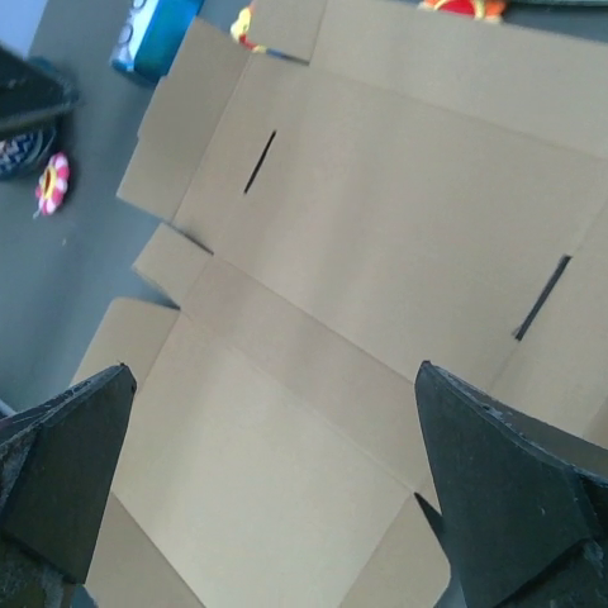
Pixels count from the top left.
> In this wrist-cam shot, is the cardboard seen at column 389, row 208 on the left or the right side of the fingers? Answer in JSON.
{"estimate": "right"}
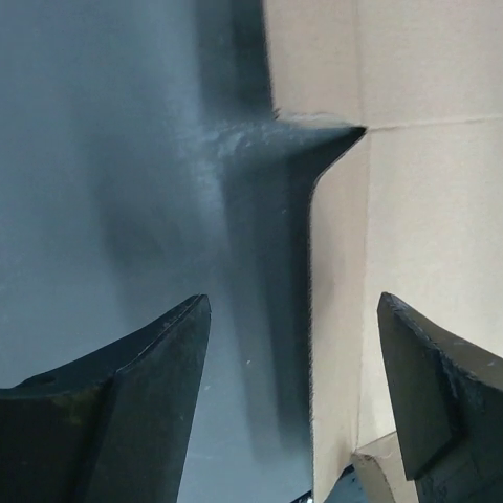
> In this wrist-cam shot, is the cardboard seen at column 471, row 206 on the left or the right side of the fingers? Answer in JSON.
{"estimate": "right"}
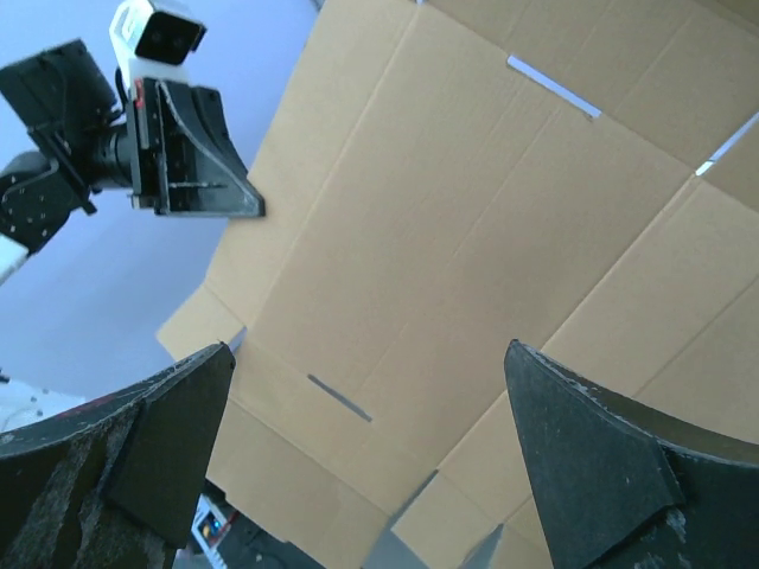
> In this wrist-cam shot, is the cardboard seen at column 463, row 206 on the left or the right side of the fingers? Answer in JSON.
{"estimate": "right"}
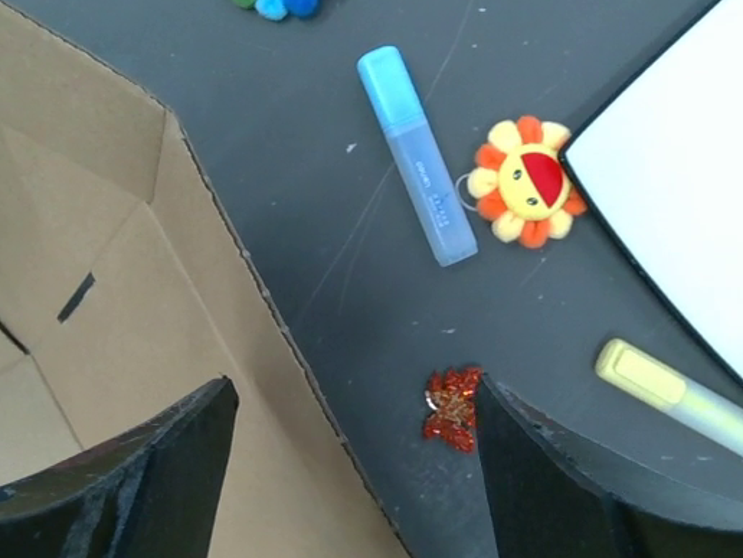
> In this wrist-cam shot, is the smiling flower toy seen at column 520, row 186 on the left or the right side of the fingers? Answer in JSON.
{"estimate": "right"}
